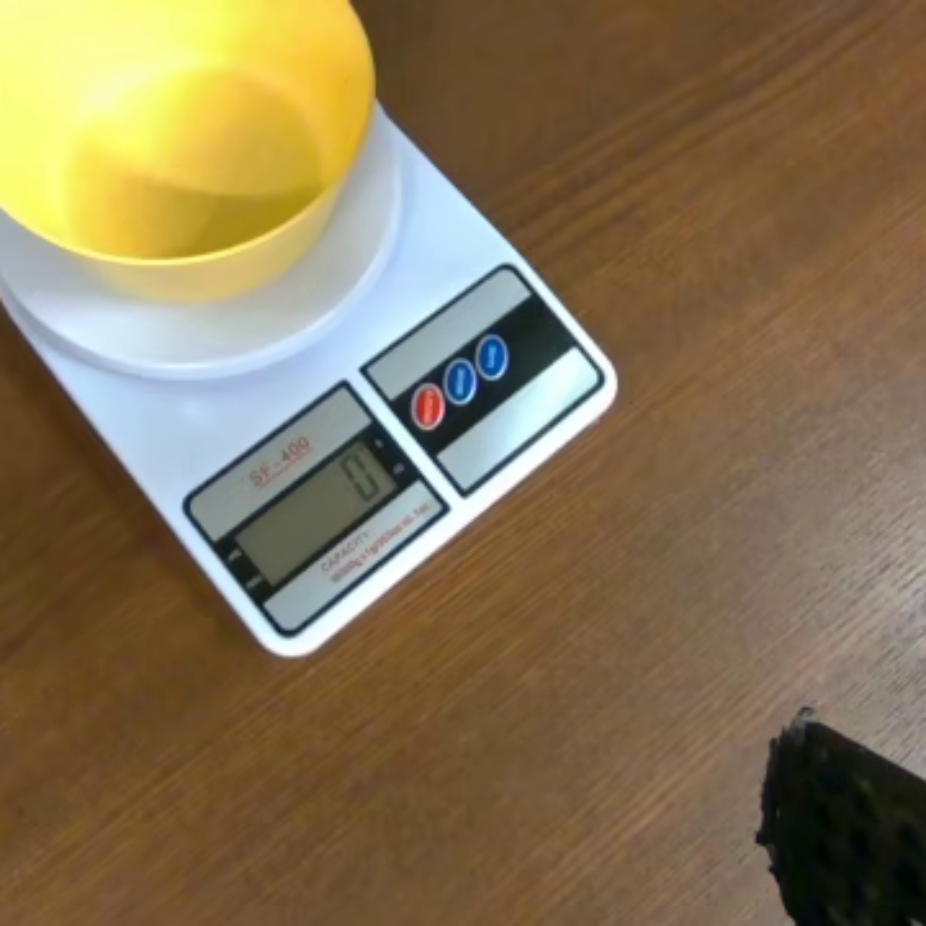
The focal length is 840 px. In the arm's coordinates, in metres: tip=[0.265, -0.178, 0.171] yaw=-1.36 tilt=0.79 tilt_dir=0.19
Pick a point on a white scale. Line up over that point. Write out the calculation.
White scale: pixel (317, 461)
Going straight down, the gripper lands at: (373, 754)
Offset right in the image ≈ -0.019 m
Offset up in the image ≈ 0.091 m
Image right, in the arm's axes = (cos(yaw), sin(yaw)) = (cos(-1.36), sin(-1.36)) = (0.209, -0.978)
Image up, in the arm's axes = (-sin(yaw), cos(yaw)) = (0.978, 0.209)
Move = offset right * image right + offset up * image up = -0.019 * (0.209, -0.978) + 0.091 * (0.978, 0.209) = (0.085, 0.038) m
Goal = tip + move = (0.265, -0.178) + (0.085, 0.038) = (0.350, -0.140) m
Length of the move = sqrt(0.085^2 + 0.038^2) = 0.093 m
Lined up to begin with (within 0.02 m)? 0.093 >= 0.02, so no
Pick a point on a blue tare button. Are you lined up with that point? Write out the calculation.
Blue tare button: pixel (495, 351)
Going straight down, the gripper lands at: (373, 754)
Offset right in the image ≈ 0.040 m
Offset up in the image ≈ 0.133 m
Image right, in the arm's axes = (cos(yaw), sin(yaw)) = (cos(-1.36), sin(-1.36)) = (0.209, -0.978)
Image up, in the arm's axes = (-sin(yaw), cos(yaw)) = (0.978, 0.209)
Move = offset right * image right + offset up * image up = 0.040 * (0.209, -0.978) + 0.133 * (0.978, 0.209) = (0.138, -0.011) m
Goal = tip + move = (0.265, -0.178) + (0.138, -0.011) = (0.403, -0.189) m
Length of the move = sqrt(0.138^2 + (-0.011)^2) = 0.138 m
Lined up (within 0.02 m)? 0.138 >= 0.02, so no
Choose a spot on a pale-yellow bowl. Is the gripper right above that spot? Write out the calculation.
Pale-yellow bowl: pixel (163, 117)
Going straight down, the gripper lands at: (373, 754)
Offset right in the image ≈ -0.076 m
Offset up in the image ≈ 0.205 m
Image right, in the arm's axes = (cos(yaw), sin(yaw)) = (cos(-1.36), sin(-1.36)) = (0.209, -0.978)
Image up, in the arm's axes = (-sin(yaw), cos(yaw)) = (0.978, 0.209)
Move = offset right * image right + offset up * image up = -0.076 * (0.209, -0.978) + 0.205 * (0.978, 0.209) = (0.185, 0.117) m
Goal = tip + move = (0.265, -0.178) + (0.185, 0.117) = (0.450, -0.061) m
Length of the move = sqrt(0.185^2 + 0.117^2) = 0.219 m
Lined up (within 0.02 m)? 0.219 >= 0.02, so no
